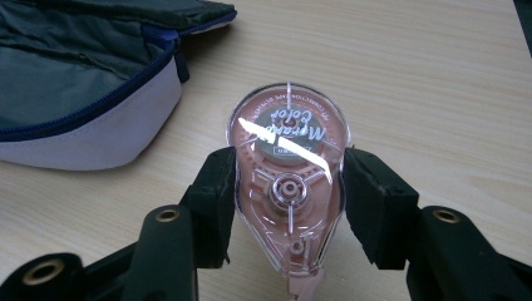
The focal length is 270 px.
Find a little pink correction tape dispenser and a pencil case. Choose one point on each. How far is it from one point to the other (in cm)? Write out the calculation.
Little pink correction tape dispenser: at (286, 127), depth ≈ 9.3 cm
Pencil case: at (93, 65), depth ≈ 22.4 cm
Offset across the image ≈ 16.2 cm
Depth offset = 22.4 - 9.3 = 13.1 cm
Total distance = √(offset across the image² + depth offset²) = √(16.2² + 13.1²) = 20.8 cm
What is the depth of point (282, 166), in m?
0.09
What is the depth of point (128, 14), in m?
0.20
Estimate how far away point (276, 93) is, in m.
0.10
